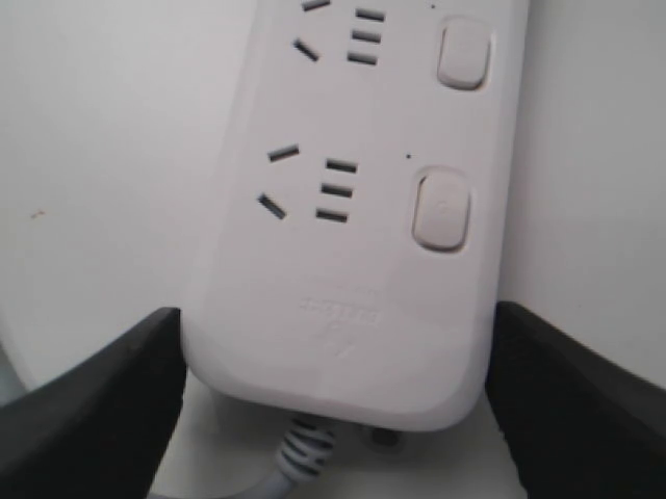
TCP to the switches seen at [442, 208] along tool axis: 1.0 cm.
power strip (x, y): [354, 261]
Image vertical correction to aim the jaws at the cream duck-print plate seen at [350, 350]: Not found.
